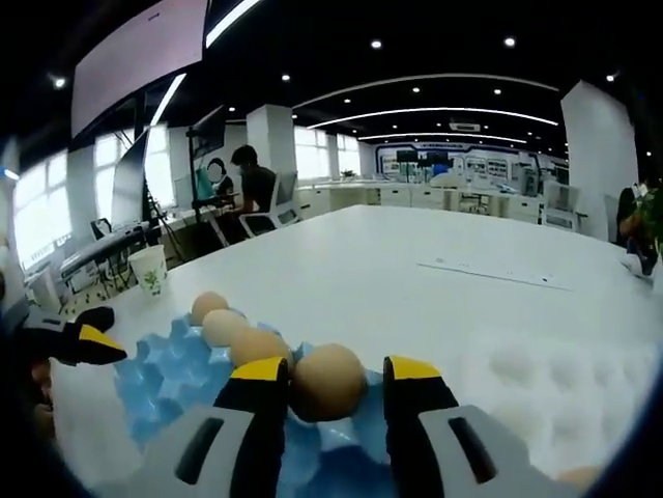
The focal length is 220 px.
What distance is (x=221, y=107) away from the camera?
45.37 inches

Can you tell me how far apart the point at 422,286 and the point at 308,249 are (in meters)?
0.26

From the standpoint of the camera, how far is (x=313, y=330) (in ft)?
0.72

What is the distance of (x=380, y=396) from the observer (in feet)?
0.36

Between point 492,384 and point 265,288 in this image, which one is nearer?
point 492,384

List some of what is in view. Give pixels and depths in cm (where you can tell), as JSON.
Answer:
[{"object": "person", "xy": [249, 176], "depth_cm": 172.4}, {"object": "paper cup", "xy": [152, 272], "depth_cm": 25.4}, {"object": "blue tray", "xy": [155, 384]}, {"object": "brown egg", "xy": [326, 386], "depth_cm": 9.7}, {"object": "white tray", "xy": [559, 399]}]

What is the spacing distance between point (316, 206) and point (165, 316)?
3141 millimetres

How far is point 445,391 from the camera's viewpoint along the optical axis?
0.07 m

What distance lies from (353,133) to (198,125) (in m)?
5.38

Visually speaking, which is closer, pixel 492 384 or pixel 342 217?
pixel 492 384

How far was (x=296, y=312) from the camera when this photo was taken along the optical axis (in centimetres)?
24.9

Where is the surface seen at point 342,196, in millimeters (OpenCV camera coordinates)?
(115, -946, 3317)

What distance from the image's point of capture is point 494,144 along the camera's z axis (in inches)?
180.67

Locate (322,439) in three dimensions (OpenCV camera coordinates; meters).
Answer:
(-0.006, 0.085, 0.076)

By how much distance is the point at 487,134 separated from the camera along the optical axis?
14.593ft

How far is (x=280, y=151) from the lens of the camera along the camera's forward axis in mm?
3910

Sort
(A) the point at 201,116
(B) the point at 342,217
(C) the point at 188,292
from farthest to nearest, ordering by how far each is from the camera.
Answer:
(A) the point at 201,116, (B) the point at 342,217, (C) the point at 188,292

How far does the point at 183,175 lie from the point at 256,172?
3137mm
